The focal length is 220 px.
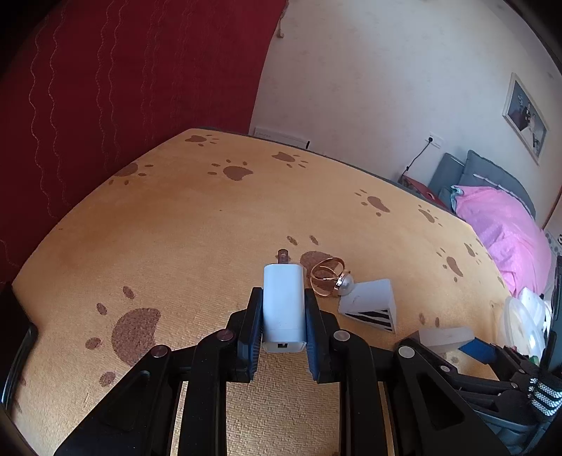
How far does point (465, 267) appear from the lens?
27.1 cm

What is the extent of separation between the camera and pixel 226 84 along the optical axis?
594 mm

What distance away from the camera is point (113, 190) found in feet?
0.633

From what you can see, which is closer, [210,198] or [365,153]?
[210,198]

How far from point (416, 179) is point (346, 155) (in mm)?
642

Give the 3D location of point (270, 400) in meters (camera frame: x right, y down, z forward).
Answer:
(-0.007, 0.095, 0.101)

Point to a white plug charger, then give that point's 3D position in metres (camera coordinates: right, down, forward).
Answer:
(283, 305), at (0.001, 0.032, 0.101)

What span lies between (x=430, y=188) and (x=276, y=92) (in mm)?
1435

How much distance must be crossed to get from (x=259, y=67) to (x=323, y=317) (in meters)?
1.418

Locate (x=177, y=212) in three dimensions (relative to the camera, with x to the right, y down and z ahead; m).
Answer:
(-0.102, -0.025, 0.195)

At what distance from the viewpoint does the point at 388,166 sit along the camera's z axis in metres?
1.470

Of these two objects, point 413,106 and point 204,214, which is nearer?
point 204,214

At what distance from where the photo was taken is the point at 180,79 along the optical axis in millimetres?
312

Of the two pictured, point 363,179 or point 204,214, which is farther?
point 363,179

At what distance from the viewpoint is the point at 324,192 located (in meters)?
0.297

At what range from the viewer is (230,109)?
0.749m

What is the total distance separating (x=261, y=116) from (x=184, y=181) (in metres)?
1.380

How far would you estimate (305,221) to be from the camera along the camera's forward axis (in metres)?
0.235
